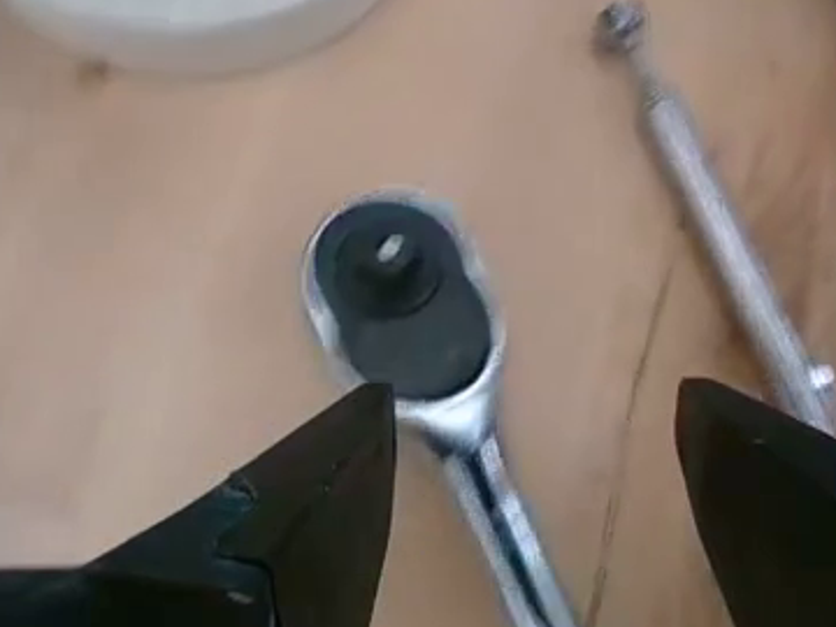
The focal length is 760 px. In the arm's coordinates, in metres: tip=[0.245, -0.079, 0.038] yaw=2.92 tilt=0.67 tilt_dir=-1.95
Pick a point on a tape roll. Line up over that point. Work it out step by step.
Tape roll: pixel (212, 15)
Where the gripper would land: (496, 447)
Gap right in the image ≈ -0.062 m
Gap up in the image ≈ 0.090 m
Image right, in the arm's axes = (cos(yaw), sin(yaw)) = (cos(2.92), sin(2.92)) = (-0.976, 0.220)
Image up, in the arm's axes = (-sin(yaw), cos(yaw)) = (-0.220, -0.976)
Move = gap right × image right + gap up × image up = -0.062 × (-0.976, 0.220) + 0.090 × (-0.220, -0.976) = (0.041, -0.101) m
Target = tip + move = (0.245, -0.079) + (0.041, -0.101) = (0.286, -0.180) m
Distance to move = √(0.041² + (-0.101)²) = 0.109 m
Lined up before moving (within 0.02 m)? 0.109 ≥ 0.02, so no
